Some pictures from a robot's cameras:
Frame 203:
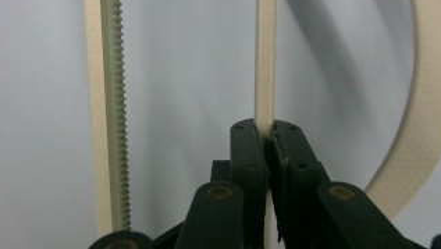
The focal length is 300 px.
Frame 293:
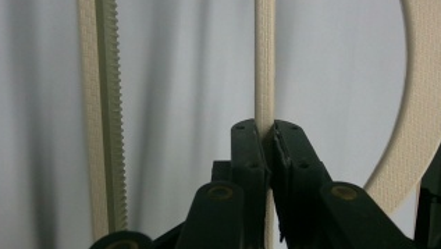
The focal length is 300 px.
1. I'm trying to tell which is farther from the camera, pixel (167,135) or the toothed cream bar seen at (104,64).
pixel (167,135)
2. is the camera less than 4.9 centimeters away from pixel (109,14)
no
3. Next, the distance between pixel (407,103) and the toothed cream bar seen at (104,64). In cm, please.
8.7 centimeters
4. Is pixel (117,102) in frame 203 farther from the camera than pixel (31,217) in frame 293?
no
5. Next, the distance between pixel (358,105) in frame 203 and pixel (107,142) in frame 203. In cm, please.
10.9 centimeters
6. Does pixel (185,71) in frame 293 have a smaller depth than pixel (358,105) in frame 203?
no
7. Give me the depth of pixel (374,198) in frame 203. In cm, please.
8.8 centimeters
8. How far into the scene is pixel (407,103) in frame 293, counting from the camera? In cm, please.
8.5 centimeters
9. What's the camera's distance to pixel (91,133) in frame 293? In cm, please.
8.9 centimeters
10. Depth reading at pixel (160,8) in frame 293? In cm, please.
15.0 centimeters
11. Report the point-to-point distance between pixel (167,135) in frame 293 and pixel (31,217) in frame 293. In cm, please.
6.6 centimeters
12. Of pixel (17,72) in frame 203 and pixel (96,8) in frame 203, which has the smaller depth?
pixel (96,8) in frame 203
